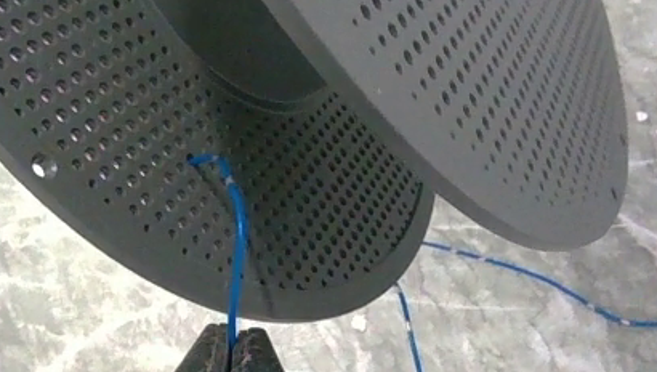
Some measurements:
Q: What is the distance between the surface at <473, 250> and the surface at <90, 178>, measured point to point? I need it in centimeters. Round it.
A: 21 cm.
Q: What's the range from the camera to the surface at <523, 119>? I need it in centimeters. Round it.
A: 14 cm.
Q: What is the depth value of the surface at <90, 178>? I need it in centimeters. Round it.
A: 13 cm.
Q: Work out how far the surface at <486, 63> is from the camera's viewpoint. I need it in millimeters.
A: 132 mm.
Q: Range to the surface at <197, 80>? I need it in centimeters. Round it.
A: 17 cm.
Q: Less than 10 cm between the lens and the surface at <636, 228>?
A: No.
